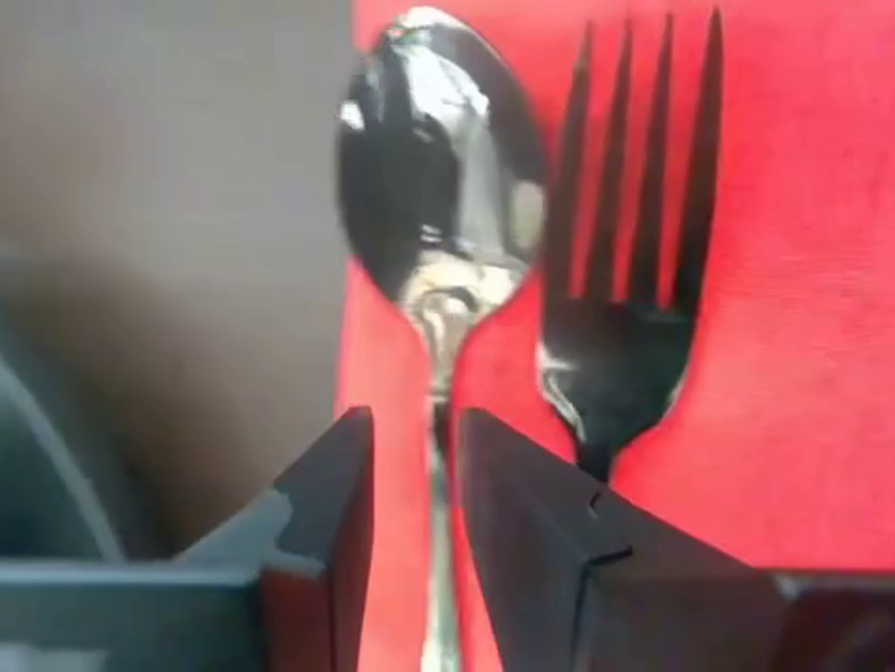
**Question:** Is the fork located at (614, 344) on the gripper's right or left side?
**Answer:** right

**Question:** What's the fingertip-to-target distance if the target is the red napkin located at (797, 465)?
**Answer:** 2.4 in

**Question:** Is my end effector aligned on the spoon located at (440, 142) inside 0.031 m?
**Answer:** no

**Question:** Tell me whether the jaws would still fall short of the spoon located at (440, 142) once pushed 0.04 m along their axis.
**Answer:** no

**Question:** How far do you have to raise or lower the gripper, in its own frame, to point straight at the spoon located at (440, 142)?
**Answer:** 2.0 in up

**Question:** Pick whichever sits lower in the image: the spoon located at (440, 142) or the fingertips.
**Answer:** the fingertips

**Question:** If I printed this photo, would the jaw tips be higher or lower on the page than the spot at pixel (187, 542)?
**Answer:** higher

